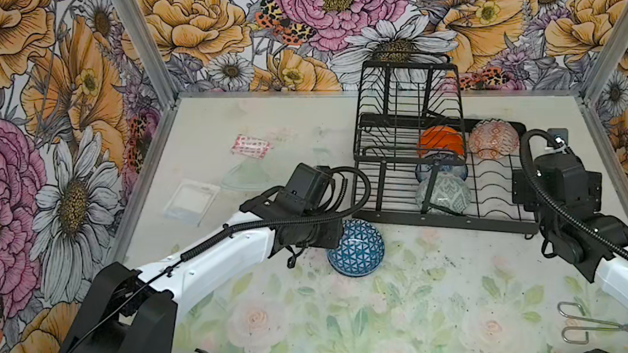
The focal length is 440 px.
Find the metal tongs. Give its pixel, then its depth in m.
(559, 304), 0.868 m
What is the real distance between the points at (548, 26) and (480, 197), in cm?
47.1
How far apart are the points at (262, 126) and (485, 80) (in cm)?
63.5
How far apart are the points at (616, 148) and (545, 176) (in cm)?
68.7
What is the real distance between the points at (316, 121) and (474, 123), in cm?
42.7
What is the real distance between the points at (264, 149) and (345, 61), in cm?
32.1
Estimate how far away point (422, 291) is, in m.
0.889
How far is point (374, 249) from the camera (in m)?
0.902
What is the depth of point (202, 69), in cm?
122.3
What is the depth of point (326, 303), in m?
0.870
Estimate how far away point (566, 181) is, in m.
0.599
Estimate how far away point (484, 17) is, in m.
1.096
